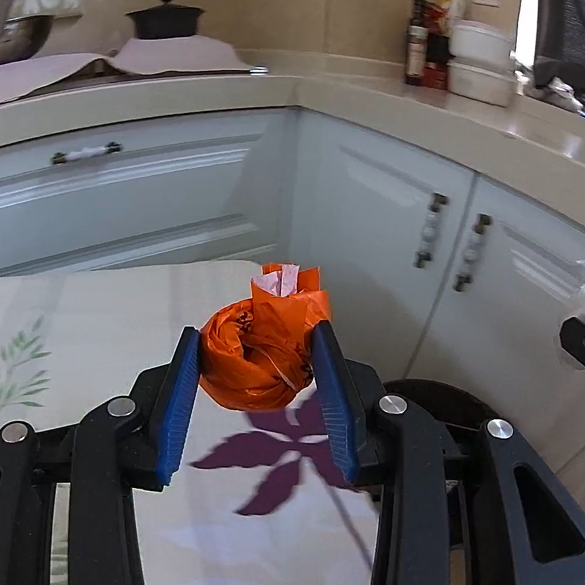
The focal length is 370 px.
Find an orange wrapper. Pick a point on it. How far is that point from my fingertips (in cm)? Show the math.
Where the fingertips would meet: at (255, 341), depth ≈ 13.1 cm
Orange wrapper: at (255, 344), depth ≈ 11.5 cm
Forward = object depth − fingertip depth = 11.5 − 13.1 = -1.6 cm
Right of the fingertips ≈ 0.0 cm
Down from the fingertips ≈ -0.3 cm
Straight-line distance = √(forward² + right² + down²) = √((-1.6)² + 0.0² + (-0.3)²) = 1.6 cm
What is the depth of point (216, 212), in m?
0.727
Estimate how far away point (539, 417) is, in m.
0.357
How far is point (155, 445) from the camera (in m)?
0.066
